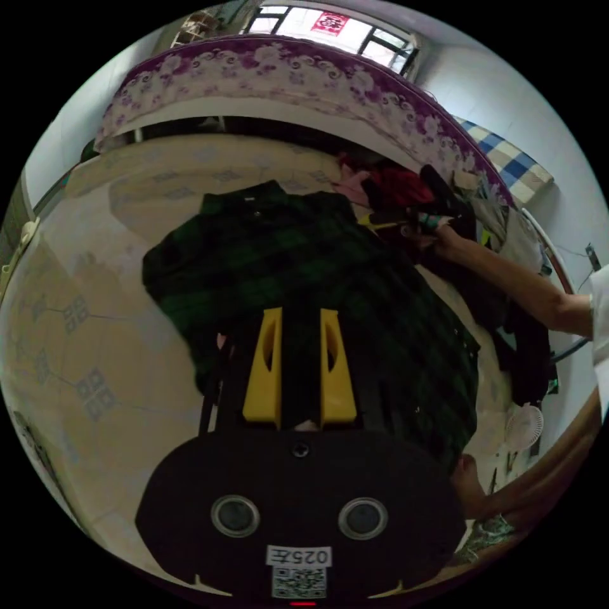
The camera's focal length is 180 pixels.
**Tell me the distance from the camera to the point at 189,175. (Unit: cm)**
42.0

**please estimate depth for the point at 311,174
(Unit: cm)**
63.1

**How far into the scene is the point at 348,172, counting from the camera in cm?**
67.4

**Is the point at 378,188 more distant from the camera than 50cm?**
yes

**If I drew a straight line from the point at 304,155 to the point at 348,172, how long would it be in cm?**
22.3

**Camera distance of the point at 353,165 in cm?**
68.1

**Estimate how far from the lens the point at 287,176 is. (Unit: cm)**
57.7

